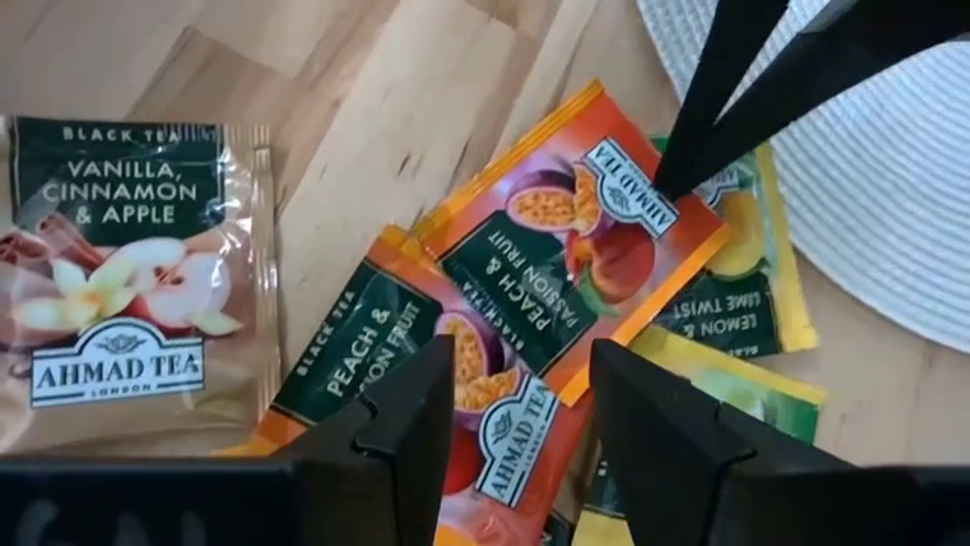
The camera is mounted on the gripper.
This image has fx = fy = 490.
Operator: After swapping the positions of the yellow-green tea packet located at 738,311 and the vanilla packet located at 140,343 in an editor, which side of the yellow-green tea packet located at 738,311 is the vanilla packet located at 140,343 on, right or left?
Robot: right
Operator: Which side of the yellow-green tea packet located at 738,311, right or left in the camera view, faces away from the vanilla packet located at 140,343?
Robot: right
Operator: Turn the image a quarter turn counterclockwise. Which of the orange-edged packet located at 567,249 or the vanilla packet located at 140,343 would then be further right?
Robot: the vanilla packet
